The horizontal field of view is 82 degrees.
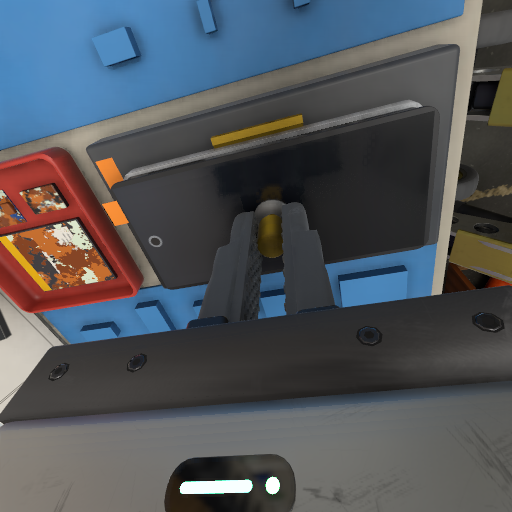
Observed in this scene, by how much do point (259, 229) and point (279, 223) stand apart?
1.0cm

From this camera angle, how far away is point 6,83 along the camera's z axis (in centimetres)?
16.9

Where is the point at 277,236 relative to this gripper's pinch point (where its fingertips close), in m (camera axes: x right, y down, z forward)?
(0.002, 0.007, -0.018)

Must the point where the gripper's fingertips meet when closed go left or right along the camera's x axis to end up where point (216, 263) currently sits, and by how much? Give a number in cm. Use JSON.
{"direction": "left", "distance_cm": 2.4}

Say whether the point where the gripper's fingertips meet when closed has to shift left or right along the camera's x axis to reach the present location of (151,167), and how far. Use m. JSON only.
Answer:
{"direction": "left", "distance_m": 0.067}

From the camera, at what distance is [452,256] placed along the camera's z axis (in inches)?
21.05

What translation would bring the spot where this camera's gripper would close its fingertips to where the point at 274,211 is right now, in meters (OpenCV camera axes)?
(0.002, -0.007, 0.002)

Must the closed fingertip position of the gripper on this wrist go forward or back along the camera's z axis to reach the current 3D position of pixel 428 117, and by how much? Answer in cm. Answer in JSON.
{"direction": "back", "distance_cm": 2.2}

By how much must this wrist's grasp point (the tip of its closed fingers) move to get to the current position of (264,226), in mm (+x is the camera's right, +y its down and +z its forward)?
(-4, 2, -12)

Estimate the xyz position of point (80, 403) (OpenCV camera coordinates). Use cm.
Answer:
(-3.6, 3.1, 6.1)

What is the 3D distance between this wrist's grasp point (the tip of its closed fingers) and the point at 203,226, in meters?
0.041

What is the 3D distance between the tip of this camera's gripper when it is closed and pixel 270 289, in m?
0.107

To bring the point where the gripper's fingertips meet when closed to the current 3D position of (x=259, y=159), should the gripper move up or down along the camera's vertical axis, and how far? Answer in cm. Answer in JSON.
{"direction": "up", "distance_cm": 3.1}

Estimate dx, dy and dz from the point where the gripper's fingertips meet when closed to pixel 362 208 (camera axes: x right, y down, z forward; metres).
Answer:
(0.048, -0.009, 0.004)

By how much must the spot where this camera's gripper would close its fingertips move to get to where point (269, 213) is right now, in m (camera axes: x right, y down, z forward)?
(-0.001, -0.006, 0.003)

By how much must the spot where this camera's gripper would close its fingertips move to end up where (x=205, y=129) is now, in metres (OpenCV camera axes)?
(-0.036, -0.052, 0.008)

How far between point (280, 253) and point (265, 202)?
3.2 cm

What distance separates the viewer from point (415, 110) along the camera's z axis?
0.128 meters

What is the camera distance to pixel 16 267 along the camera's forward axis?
0.814 feet
